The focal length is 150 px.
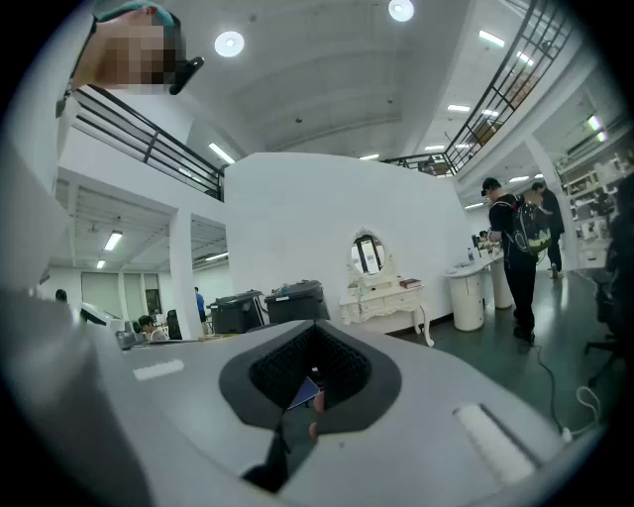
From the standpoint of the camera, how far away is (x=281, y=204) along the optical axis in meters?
2.322

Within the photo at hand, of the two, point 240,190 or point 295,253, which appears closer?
point 295,253

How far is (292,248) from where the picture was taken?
2190 mm

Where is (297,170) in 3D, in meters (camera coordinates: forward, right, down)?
(2.368, -0.370, -1.303)

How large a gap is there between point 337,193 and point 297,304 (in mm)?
1670

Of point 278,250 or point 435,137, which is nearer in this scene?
point 278,250

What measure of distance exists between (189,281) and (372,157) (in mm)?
7813

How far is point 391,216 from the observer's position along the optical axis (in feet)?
6.608

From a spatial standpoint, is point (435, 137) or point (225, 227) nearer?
point (225, 227)

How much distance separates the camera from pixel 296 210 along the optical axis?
2260 mm

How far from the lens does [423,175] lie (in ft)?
6.620

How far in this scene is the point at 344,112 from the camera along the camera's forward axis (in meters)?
4.094

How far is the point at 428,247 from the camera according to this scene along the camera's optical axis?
1.870 metres

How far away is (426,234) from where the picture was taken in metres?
1.899

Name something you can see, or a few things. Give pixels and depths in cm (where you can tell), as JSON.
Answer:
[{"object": "backpack", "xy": [520, 248]}, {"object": "dressing table", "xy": [381, 292], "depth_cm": 166.3}]

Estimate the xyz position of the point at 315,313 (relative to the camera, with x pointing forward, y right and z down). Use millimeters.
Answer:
(1329, -37, 613)

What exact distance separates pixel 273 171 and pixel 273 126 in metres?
3.331

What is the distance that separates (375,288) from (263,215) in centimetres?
204.2
